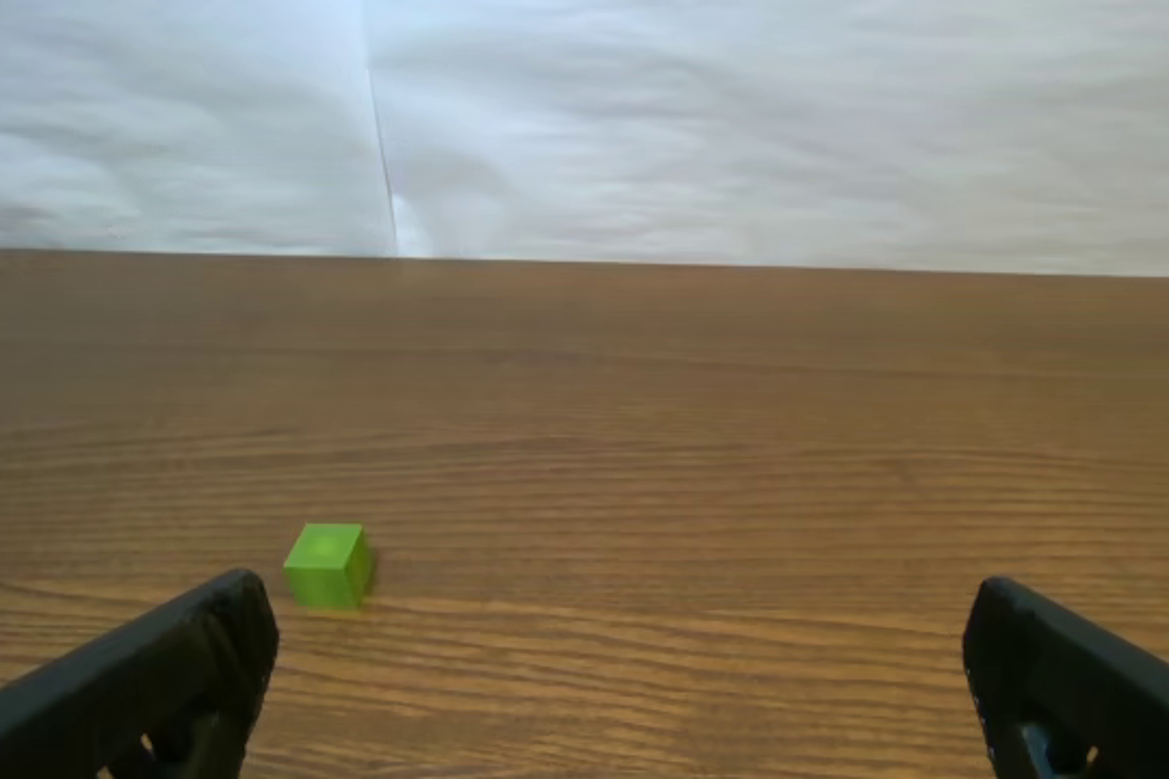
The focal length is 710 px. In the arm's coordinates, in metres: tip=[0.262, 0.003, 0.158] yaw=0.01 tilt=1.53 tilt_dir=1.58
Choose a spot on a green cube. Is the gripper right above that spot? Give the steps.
Green cube: pixel (327, 565)
Spot straight below the gripper: below the picture
Gap right in the picture ≈ -0.123 m
Gap up in the picture ≈ 0.145 m
Picture right, in the arm's axes = (cos(yaw), sin(yaw)) = (cos(0.01), sin(0.01)) = (1.000, 0.010)
Picture up, in the arm's axes = (-sin(yaw), cos(yaw)) = (-0.010, 1.000)
Move = gap right · picture right + gap up · picture up = -0.123 · (1.000, 0.010) + 0.145 · (-0.010, 1.000) = (-0.124, 0.144) m
New position = tip + move = (0.262, 0.003) + (-0.124, 0.144) = (0.138, 0.147) m
Distance to move = √((-0.124)² + 0.144²) = 0.190 m
Lined up (within 0.02 m)? 0.190 ≥ 0.02, so no
